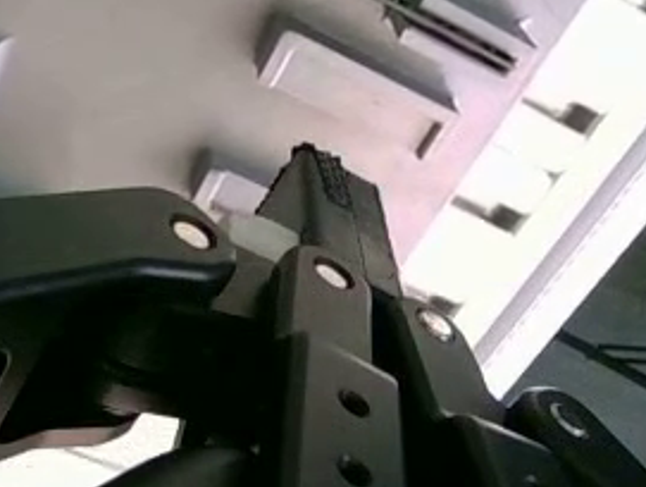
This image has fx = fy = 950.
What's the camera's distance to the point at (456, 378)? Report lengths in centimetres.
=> 12.1 centimetres
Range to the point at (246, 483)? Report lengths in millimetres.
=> 88 millimetres
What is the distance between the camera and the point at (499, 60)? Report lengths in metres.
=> 0.254 metres
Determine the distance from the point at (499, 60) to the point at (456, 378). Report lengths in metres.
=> 0.151 metres
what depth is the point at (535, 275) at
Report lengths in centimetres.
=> 33.1 centimetres
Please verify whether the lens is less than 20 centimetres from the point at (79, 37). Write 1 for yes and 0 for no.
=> 0
